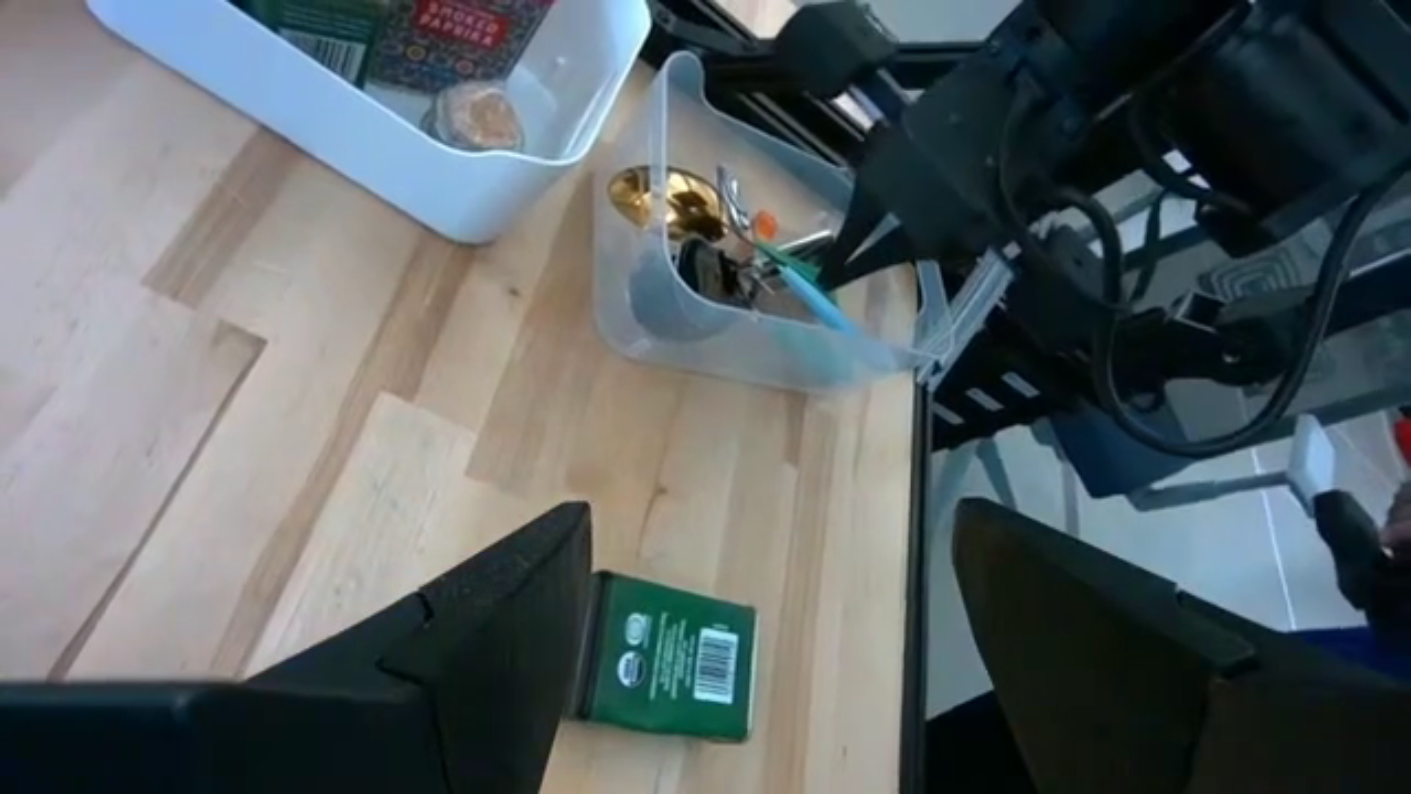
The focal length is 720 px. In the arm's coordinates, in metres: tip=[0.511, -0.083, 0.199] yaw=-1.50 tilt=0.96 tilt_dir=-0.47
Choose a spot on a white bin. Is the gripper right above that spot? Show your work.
White bin: pixel (464, 190)
Where the gripper would land: (406, 646)
Error right in the image ~ -0.019 m, after correcting for the viewing angle (in raw pixels, the point is right of the landing spot)
Error up in the image ~ 0.176 m
Image right, in the arm's axes = (cos(yaw), sin(yaw)) = (cos(-1.50), sin(-1.50)) = (0.071, -0.997)
Image up, in the arm's axes = (-sin(yaw), cos(yaw)) = (0.997, 0.071)
Move = error right * image right + error up * image up = -0.019 * (0.071, -0.997) + 0.176 * (0.997, 0.071) = (0.174, 0.031) m
Goal = tip + move = (0.511, -0.083) + (0.174, 0.031) = (0.685, -0.052) m
Length of the move = sqrt(0.174**2 + 0.031**2) = 0.177 m
Lined up (within 0.02 m)? 0.177 >= 0.02, so no
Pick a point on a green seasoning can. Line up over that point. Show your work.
Green seasoning can: pixel (669, 638)
Where the gripper would land: (406, 646)
Error right in the image ~ 0.097 m
Error up in the image ~ 0.007 m
Image right, in the arm's axes = (cos(yaw), sin(yaw)) = (cos(-1.50), sin(-1.50)) = (0.071, -0.997)
Image up, in the arm's axes = (-sin(yaw), cos(yaw)) = (0.997, 0.071)
Move = error right * image right + error up * image up = 0.097 * (0.071, -0.997) + 0.007 * (0.997, 0.071) = (0.014, -0.096) m
Goal = tip + move = (0.511, -0.083) + (0.014, -0.096) = (0.525, -0.179) m
Length of the move = sqrt(0.014**2 + (-0.096)**2) = 0.097 m
Lined up before the move (within 0.02 m)? 0.097 >= 0.02, so no
